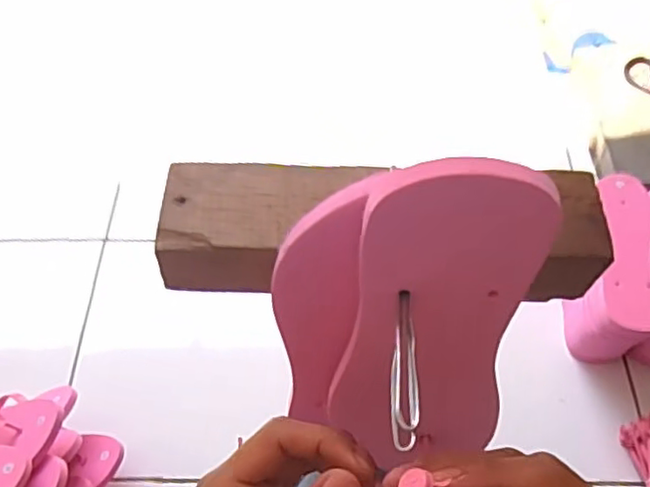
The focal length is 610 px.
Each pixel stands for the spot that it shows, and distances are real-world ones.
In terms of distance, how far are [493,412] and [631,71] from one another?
3.219 ft

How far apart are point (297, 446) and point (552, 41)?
1.471m

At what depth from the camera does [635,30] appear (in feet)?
4.542

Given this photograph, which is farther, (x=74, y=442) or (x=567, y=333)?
(x=567, y=333)

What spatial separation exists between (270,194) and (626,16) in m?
1.386

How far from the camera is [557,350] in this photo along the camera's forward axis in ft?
2.745

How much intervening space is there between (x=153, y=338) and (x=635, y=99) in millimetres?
907

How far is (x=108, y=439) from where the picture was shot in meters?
0.735

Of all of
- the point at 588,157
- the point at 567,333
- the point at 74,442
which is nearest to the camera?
the point at 74,442

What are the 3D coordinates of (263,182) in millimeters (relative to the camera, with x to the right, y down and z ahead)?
(-31, -29, 312)

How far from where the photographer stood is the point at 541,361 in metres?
0.830

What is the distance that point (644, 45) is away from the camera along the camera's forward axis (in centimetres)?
135.0

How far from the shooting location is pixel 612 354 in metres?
0.830

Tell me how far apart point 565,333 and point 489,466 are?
72.3cm

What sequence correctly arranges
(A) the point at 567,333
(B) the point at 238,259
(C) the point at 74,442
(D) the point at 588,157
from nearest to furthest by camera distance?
(B) the point at 238,259 < (C) the point at 74,442 < (A) the point at 567,333 < (D) the point at 588,157

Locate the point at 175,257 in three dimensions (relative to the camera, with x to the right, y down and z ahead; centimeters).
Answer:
(-7.3, 0.8, 29.8)

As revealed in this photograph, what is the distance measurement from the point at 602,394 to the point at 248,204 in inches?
27.83

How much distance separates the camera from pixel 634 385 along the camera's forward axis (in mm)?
840

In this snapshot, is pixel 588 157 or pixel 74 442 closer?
pixel 74 442

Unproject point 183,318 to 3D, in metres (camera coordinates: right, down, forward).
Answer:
(-0.244, 0.133, 1.043)

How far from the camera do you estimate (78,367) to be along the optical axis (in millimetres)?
871

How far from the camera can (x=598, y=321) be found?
2.514 ft

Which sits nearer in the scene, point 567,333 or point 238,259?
point 238,259
